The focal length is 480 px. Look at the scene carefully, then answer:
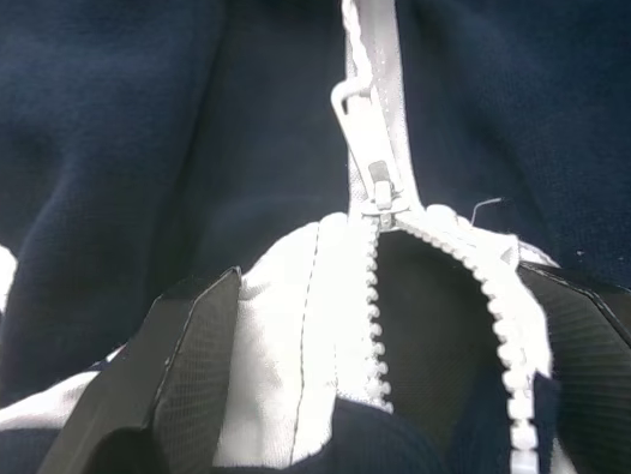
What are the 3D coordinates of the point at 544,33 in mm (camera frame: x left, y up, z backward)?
(-55, 50, -113)

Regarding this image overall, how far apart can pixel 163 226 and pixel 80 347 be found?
0.030 meters

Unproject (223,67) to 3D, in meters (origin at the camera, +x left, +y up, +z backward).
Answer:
(0.024, 0.044, -0.124)

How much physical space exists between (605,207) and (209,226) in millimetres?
87

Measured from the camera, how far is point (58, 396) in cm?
7.1

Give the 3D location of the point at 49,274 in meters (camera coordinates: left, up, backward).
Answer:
(0.051, -0.007, -0.090)

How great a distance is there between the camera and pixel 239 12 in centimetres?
12.6

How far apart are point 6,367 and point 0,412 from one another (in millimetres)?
16

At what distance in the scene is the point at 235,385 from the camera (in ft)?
0.292

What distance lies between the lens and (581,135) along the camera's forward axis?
0.335ft

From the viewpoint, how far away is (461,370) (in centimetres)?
8.2

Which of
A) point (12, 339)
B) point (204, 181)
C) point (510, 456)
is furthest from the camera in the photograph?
point (204, 181)

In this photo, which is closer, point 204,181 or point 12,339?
point 12,339

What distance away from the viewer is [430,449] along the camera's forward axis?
0.065 metres

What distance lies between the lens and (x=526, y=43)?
113mm

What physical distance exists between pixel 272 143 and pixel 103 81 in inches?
1.59

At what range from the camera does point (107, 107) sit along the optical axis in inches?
3.87

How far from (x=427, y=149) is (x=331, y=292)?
0.155ft

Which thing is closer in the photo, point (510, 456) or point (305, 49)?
point (510, 456)

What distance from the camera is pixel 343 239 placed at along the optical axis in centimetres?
9.7

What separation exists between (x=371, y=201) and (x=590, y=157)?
0.159 feet

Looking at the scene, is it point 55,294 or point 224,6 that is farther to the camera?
point 224,6

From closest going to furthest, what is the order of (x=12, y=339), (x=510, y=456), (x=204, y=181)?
(x=510, y=456) < (x=12, y=339) < (x=204, y=181)
